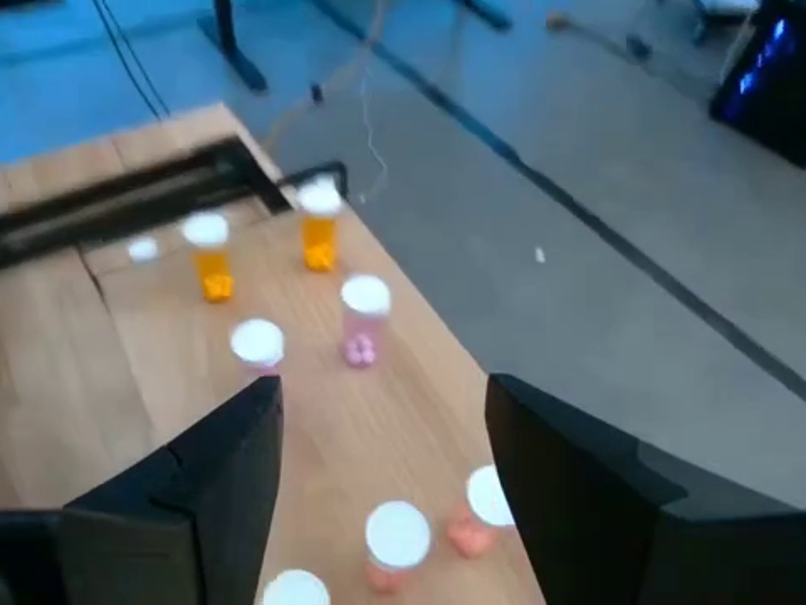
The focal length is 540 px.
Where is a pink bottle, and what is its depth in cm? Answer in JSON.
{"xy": [366, 293], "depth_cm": 30.1}
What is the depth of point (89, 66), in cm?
241.5
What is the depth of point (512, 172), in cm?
205.3
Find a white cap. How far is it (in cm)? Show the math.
Position in the image: (395, 528)
Endpoints: (398, 501), (398, 568)
Size in pixels = 568 - 501 = 67 px
Real size ≈ 2.6 cm
Distance from the camera = focal length · real size / size in pixels = 540 · 2.6 / 67 = 21.0 cm
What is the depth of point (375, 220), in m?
1.866
